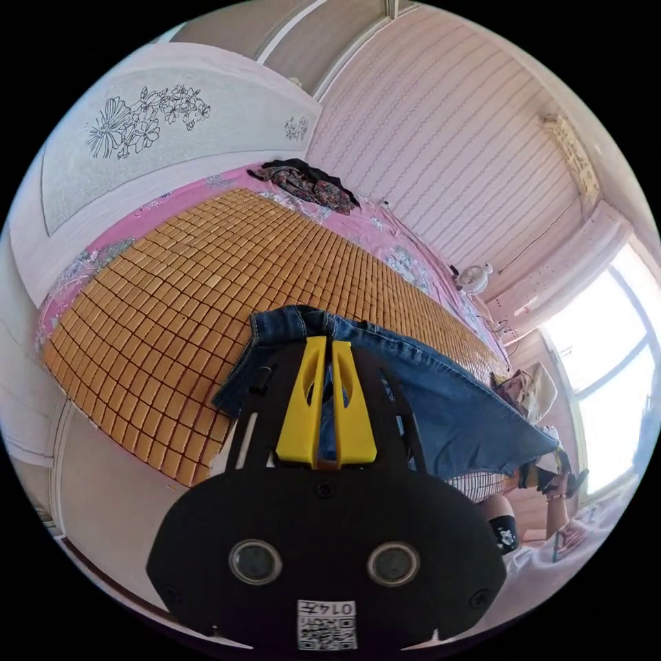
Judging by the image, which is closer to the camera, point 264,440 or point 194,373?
point 264,440

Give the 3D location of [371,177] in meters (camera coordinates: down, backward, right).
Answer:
(-1.600, -1.540, 0.374)

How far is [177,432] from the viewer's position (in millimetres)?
228

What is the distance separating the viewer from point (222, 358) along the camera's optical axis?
0.329 meters

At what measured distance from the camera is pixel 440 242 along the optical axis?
1939 mm

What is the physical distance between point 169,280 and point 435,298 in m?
1.190

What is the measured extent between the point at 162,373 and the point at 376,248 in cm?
102.6

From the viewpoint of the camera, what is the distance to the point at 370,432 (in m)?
0.068

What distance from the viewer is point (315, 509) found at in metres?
0.040

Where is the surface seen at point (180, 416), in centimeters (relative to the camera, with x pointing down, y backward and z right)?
(13.0, -24.2, -25.3)

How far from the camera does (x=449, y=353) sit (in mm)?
782

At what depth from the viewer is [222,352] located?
1.100 feet

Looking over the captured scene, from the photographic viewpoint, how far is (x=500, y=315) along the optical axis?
208.5 cm

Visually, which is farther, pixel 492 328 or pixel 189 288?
pixel 492 328

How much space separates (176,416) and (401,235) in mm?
1725

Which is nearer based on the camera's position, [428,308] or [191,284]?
[191,284]

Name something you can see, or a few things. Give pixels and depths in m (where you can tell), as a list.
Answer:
- headboard (165, 144)
- bamboo mat (179, 289): 0.341 m
- blue jeans (441, 406)
- dark patterned garment (310, 182): 0.920 m

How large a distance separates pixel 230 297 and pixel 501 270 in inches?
122.11
